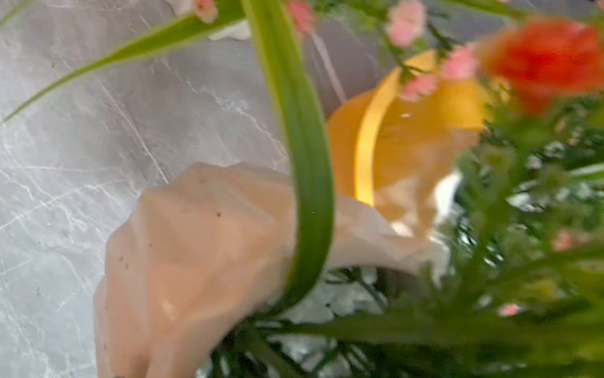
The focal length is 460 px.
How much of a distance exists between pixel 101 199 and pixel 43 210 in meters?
0.03

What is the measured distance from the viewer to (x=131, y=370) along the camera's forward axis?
0.09 meters

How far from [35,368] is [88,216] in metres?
0.08

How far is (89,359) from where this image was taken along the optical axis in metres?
0.23

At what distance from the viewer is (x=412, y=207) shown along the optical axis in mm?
224

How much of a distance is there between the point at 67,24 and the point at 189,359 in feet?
0.65

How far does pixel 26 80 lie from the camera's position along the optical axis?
20.7 cm

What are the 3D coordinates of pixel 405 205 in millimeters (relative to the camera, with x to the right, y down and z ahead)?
(41, 6, 226)

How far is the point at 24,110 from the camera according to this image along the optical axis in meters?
0.21

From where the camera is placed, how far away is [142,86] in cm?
23.6

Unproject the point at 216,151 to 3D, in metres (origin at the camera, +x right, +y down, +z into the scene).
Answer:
(-0.049, -0.019, 0.257)

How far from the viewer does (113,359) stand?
101 millimetres

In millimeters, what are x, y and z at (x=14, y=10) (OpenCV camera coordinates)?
(-146, -86, 200)

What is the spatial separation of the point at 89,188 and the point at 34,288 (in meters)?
0.06

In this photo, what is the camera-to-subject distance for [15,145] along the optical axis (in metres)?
0.21

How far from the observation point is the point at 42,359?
0.718 ft
